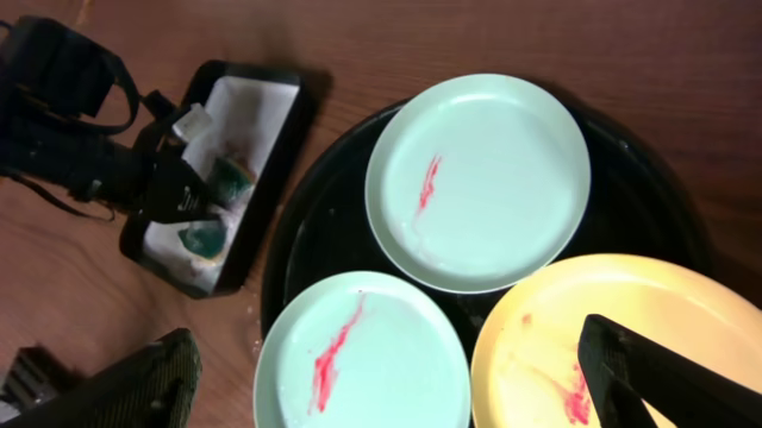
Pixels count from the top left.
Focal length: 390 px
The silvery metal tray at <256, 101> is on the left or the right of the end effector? From what I can see, left.
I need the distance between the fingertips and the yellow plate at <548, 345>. Distance is 0.230 m.
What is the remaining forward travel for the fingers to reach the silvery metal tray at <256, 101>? 0.421 m from the fingertips.
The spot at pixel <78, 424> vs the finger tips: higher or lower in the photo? In the photo, the spot at pixel <78, 424> appears lower than the finger tips.
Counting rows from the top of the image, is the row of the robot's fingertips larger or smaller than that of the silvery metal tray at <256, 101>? The row number is larger for the robot's fingertips.
